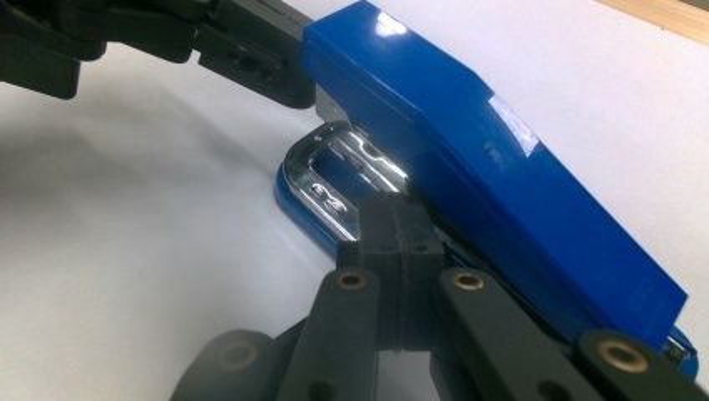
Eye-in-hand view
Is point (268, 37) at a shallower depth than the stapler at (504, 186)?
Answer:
no
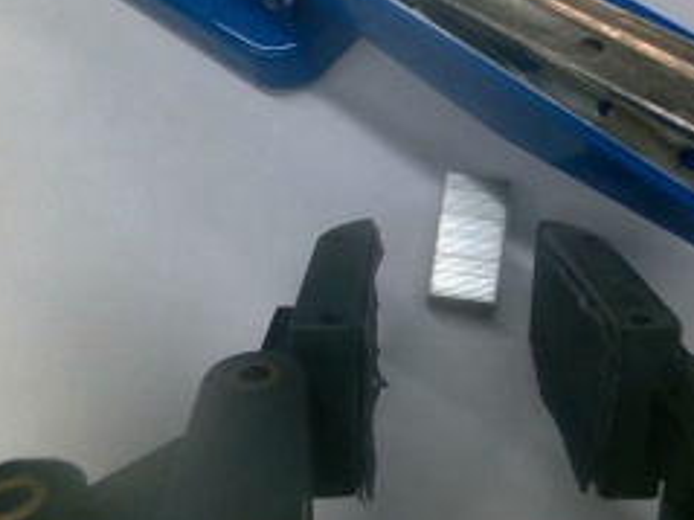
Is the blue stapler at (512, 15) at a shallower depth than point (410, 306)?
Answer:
yes
